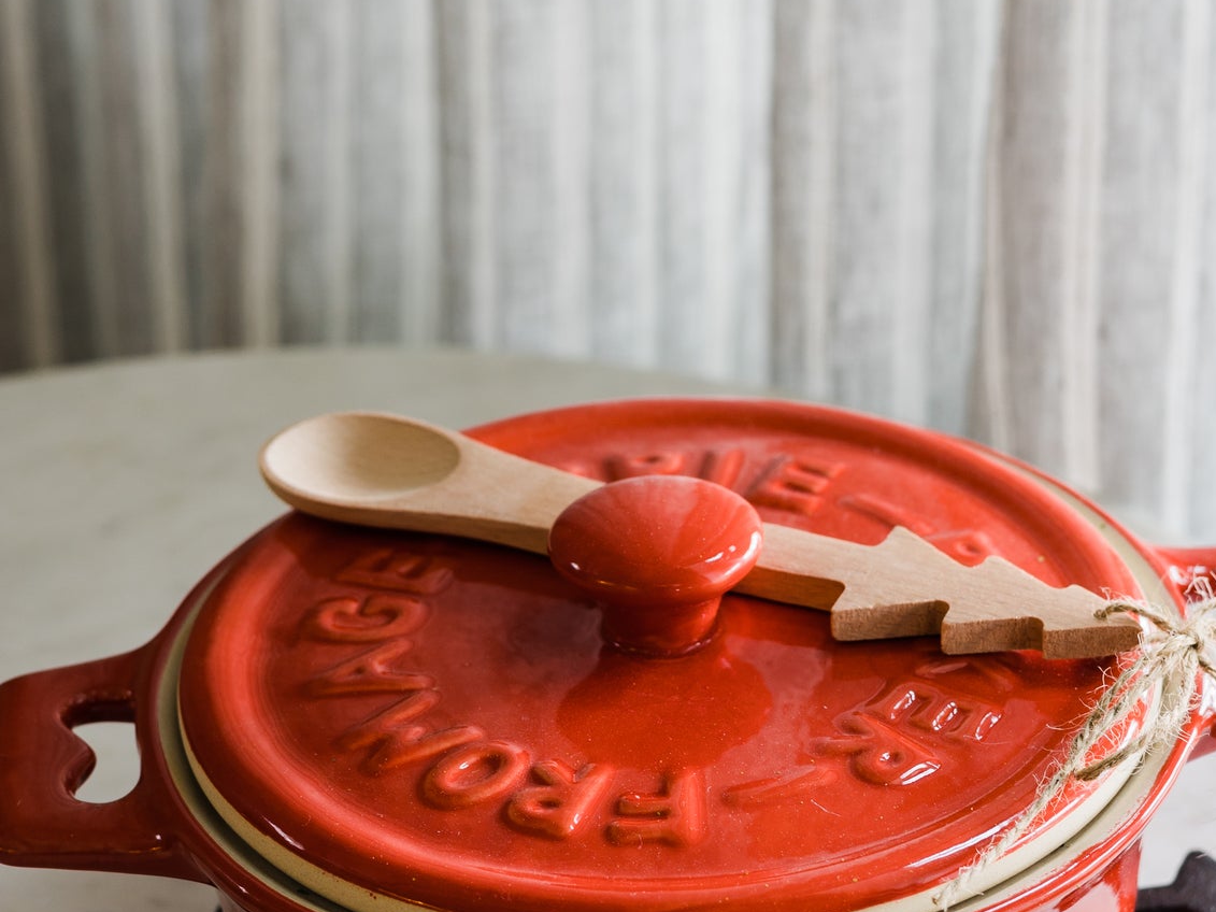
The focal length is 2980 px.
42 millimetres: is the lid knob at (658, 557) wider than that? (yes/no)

No.

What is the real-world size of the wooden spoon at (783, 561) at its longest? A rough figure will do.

Around 133 millimetres.

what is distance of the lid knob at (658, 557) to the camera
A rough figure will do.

Around 421 millimetres.

